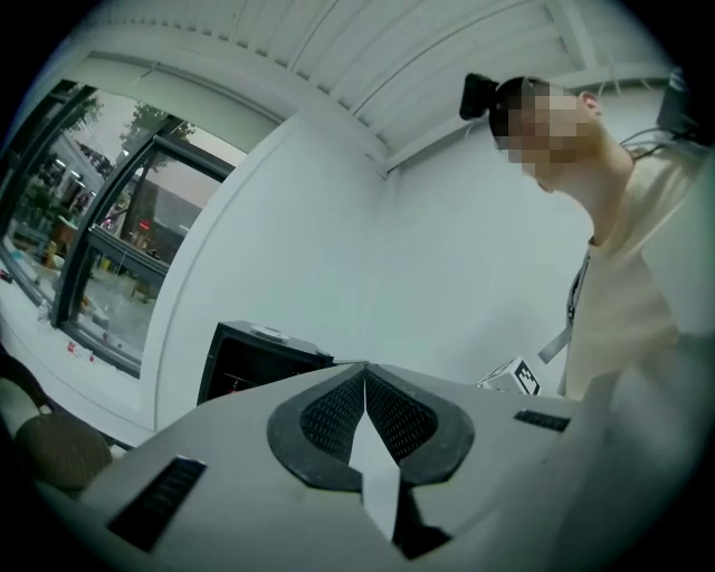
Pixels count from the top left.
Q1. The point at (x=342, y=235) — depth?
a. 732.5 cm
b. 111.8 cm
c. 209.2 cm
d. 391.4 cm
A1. b

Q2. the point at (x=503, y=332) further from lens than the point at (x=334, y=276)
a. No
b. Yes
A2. a

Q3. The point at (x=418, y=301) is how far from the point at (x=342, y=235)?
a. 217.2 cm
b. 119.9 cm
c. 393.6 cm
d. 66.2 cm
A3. d

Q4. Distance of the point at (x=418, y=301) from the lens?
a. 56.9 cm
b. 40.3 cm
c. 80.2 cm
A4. c

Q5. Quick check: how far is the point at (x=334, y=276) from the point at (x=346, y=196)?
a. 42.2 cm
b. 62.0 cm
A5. b

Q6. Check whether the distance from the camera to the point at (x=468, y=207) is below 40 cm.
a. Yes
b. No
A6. b

